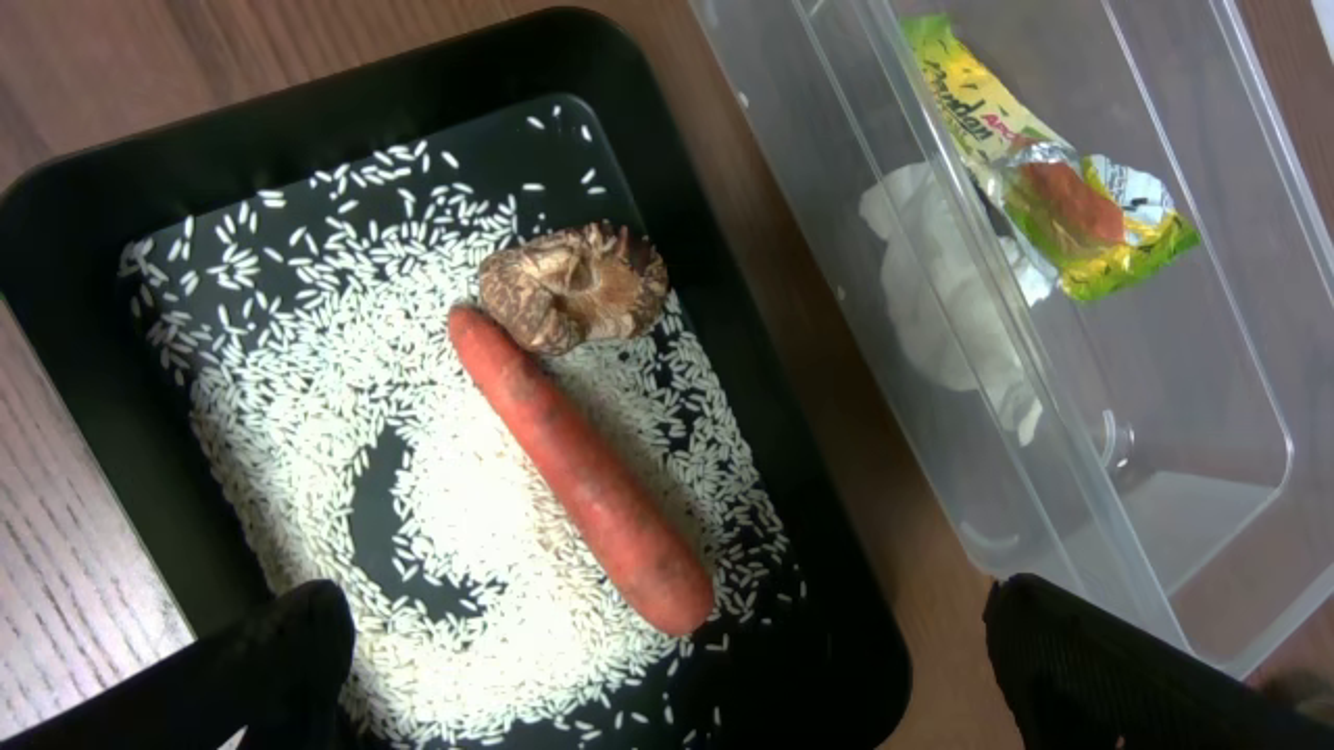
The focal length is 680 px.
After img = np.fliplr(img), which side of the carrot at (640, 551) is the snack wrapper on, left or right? Left.
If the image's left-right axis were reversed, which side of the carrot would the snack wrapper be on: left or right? Left.
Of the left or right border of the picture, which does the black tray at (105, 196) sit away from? Right.
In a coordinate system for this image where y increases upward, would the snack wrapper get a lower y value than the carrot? No.
